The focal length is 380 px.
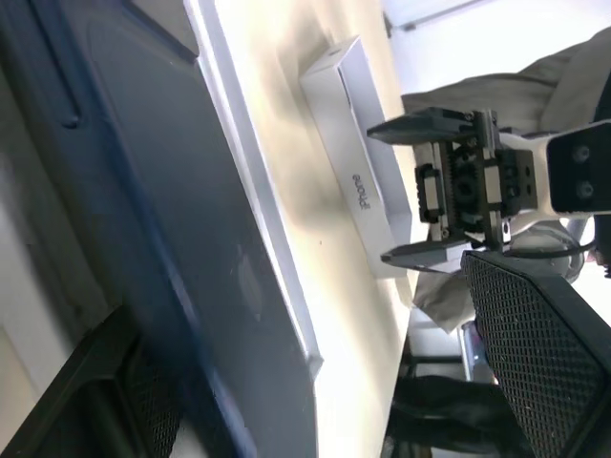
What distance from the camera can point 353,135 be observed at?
0.992 ft

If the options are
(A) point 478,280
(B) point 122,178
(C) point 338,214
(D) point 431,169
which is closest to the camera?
(B) point 122,178

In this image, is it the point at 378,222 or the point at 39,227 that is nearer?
the point at 39,227

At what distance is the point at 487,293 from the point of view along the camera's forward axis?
8.8 centimetres

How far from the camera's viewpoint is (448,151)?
210mm

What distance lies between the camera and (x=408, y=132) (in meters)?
0.212

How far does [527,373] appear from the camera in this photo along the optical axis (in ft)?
0.232

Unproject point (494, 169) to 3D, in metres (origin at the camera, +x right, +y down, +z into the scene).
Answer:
(0.096, -0.031, 0.190)

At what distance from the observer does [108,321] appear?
0.224 feet

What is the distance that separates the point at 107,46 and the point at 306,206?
209mm

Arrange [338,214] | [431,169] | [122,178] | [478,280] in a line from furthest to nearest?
[338,214] > [431,169] > [478,280] > [122,178]

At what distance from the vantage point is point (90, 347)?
64 mm

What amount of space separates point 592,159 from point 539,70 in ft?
3.023

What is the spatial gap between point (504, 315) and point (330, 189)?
0.237 meters

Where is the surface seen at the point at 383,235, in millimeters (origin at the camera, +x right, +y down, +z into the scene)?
(71, 4, 344)

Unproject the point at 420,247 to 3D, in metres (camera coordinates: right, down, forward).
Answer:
(0.065, 0.010, 0.212)

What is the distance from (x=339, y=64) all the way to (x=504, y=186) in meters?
0.166

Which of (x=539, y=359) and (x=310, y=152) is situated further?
(x=310, y=152)

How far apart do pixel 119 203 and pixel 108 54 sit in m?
0.026

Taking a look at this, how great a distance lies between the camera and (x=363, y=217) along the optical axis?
339 millimetres

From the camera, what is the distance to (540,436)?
67 mm

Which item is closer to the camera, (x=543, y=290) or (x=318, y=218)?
(x=543, y=290)
